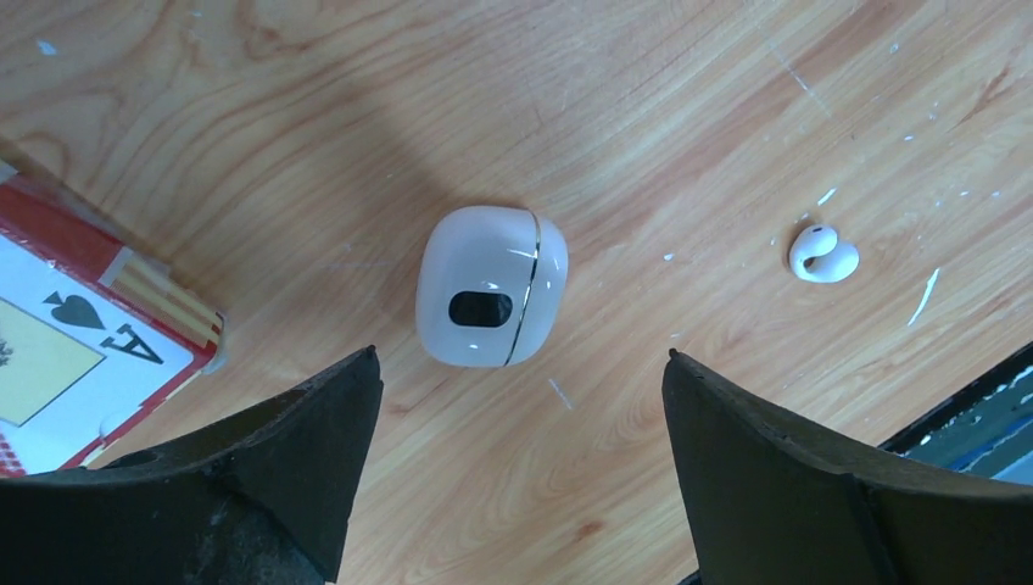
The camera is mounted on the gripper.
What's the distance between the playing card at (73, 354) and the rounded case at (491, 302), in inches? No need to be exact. 4 inches.
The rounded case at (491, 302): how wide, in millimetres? 43 millimetres.
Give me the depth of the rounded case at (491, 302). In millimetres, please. 156 millimetres.
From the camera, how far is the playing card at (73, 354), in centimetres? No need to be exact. 13 centimetres.
